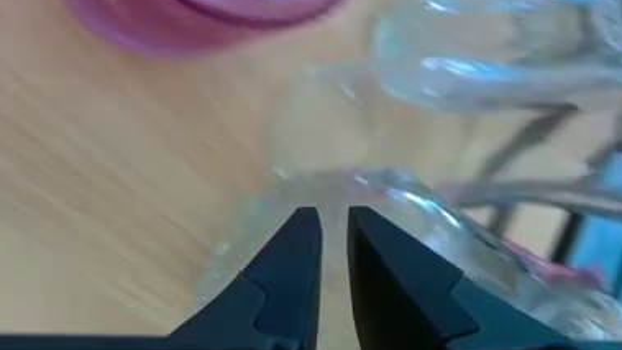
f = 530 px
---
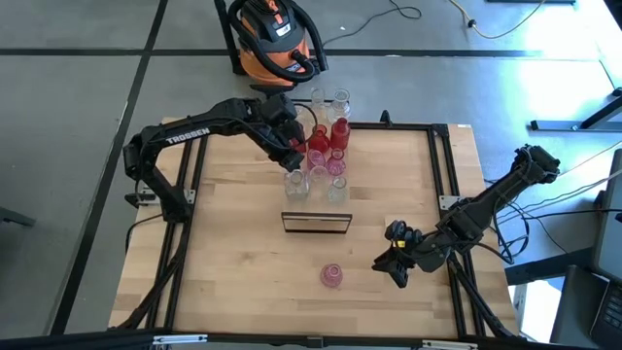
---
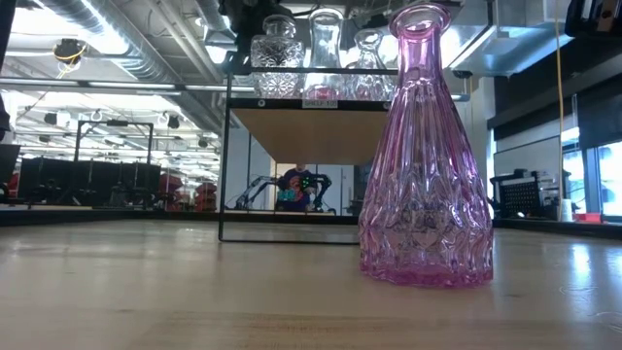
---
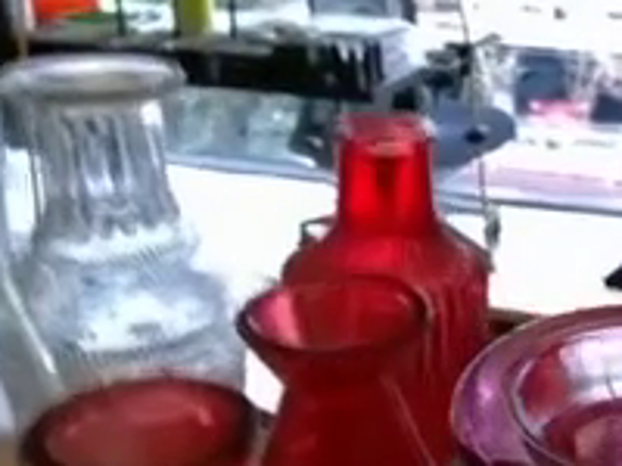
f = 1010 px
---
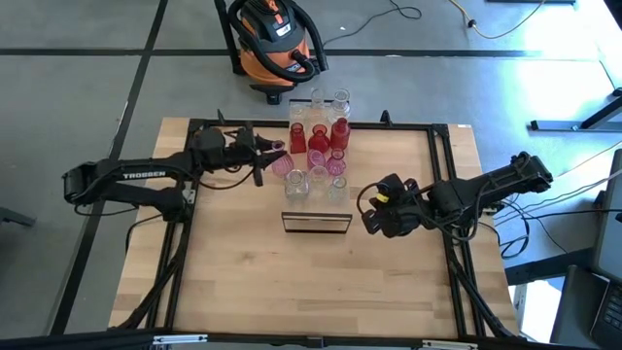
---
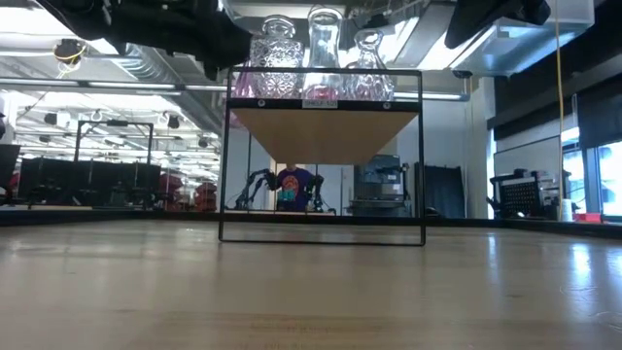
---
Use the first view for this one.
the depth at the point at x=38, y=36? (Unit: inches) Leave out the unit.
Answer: 6
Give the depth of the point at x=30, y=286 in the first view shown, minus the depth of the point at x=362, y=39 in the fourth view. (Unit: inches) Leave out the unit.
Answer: -71
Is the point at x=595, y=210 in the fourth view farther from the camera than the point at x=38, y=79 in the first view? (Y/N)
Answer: Y
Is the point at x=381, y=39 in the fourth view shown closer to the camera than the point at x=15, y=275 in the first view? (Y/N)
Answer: N
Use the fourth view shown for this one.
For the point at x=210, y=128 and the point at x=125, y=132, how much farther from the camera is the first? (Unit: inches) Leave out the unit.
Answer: 117
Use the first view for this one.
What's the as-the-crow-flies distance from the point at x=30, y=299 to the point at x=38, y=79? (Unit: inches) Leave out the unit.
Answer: 7
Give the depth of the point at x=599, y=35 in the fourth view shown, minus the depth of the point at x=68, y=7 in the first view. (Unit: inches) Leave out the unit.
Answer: 113
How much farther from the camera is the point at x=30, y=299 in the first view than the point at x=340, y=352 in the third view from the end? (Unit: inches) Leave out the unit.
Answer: 3
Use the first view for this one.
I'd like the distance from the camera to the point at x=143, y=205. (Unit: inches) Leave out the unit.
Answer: 7
